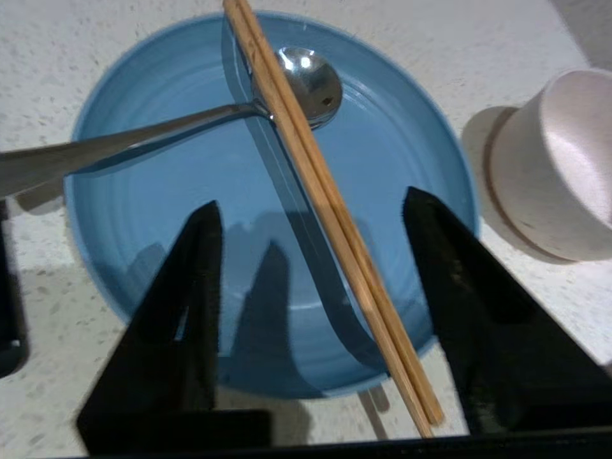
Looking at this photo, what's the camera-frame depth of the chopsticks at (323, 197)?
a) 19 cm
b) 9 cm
a
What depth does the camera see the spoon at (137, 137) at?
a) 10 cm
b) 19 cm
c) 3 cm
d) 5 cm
b
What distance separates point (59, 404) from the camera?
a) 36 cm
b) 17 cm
b
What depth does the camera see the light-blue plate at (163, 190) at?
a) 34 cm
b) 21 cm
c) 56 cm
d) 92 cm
b
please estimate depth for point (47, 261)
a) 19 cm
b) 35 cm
a
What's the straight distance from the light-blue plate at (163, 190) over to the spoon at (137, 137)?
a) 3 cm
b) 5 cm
a
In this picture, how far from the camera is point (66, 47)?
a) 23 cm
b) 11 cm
a
